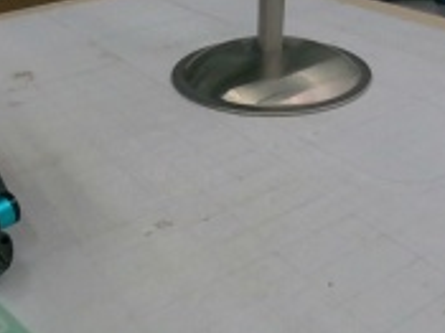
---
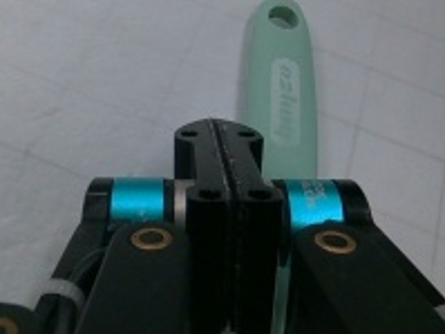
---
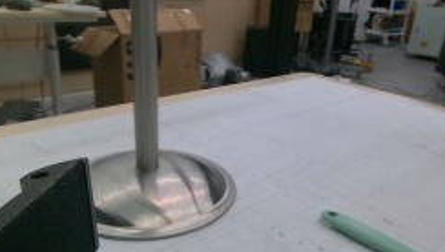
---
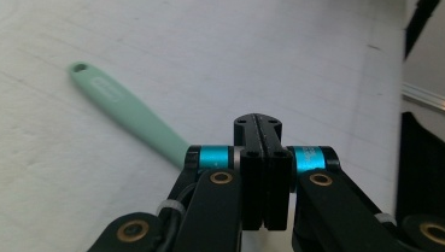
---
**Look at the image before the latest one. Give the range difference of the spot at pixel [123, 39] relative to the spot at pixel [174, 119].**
1.358m more distance.

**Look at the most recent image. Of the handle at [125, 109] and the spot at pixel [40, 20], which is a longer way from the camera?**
I'd go with the spot at pixel [40, 20].

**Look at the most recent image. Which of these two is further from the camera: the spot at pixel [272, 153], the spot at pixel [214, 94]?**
My answer is the spot at pixel [214, 94].

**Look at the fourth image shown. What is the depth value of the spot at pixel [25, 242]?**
0.109m from the camera.

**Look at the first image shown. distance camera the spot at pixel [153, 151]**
Looks like 0.327m.

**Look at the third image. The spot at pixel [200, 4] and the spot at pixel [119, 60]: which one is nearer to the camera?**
That's the spot at pixel [119, 60].

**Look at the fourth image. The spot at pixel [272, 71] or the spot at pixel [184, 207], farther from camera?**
The spot at pixel [272, 71] is more distant.

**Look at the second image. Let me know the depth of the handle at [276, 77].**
Roughly 0.125m from the viewpoint.

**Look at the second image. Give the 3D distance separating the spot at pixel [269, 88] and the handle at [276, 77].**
That's roughly 0.004m.

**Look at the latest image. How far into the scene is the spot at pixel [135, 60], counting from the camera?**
I'd estimate 0.175m.

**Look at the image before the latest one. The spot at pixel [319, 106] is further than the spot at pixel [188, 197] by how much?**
It's 0.303m farther away.

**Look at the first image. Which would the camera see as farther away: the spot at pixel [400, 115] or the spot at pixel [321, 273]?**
The spot at pixel [400, 115].

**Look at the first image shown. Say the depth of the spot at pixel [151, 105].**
It's roughly 0.384m from the lens.

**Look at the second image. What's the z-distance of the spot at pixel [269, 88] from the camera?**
Maybe 0.124m.

